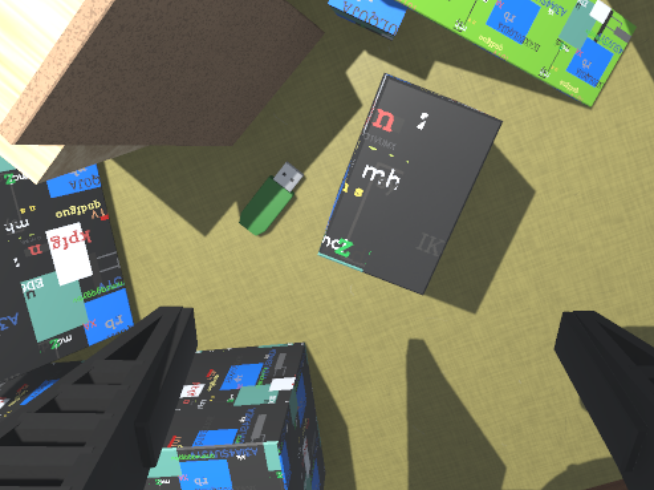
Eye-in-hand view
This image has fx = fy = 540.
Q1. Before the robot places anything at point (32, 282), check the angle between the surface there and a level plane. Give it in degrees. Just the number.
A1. 49

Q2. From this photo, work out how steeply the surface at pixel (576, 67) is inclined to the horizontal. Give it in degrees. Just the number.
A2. 27

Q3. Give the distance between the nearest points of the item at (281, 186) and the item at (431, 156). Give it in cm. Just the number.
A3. 2.1

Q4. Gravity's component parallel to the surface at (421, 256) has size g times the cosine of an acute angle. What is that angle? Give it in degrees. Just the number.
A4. 90

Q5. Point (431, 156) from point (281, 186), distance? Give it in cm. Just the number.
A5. 12.8

